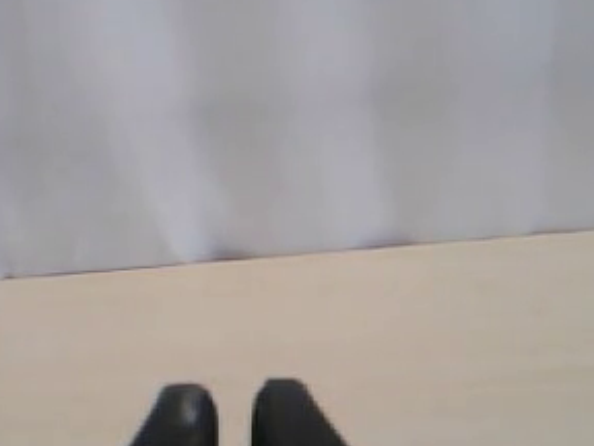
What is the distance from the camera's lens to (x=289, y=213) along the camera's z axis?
0.726 m

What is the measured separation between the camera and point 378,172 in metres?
0.715

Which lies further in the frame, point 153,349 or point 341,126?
point 341,126

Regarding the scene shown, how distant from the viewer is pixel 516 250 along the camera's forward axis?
27.93 inches

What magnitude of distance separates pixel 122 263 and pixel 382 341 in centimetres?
22.4

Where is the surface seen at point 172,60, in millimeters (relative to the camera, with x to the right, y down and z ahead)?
(-83, -108, 674)

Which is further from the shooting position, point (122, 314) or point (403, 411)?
point (122, 314)

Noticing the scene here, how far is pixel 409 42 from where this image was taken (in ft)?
2.218

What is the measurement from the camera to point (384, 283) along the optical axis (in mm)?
678

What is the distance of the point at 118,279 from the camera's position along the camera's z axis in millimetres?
719

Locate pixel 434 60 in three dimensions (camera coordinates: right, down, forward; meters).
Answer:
(0.090, -0.107, 0.682)

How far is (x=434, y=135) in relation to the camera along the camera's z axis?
704 millimetres

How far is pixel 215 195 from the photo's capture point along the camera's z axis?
0.718 m

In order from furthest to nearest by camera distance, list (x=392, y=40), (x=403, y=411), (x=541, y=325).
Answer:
(x=392, y=40)
(x=541, y=325)
(x=403, y=411)

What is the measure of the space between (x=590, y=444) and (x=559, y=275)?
7.33 inches

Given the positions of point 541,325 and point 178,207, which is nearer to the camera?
point 541,325

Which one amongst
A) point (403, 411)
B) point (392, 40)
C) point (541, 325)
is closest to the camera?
point (403, 411)

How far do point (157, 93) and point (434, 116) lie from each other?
187 millimetres

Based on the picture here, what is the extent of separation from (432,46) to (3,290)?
345 mm

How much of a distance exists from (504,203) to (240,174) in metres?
0.185

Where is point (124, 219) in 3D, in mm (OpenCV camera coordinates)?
(-124, -2, 723)

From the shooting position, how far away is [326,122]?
0.698 m

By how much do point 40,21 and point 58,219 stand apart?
0.144 metres
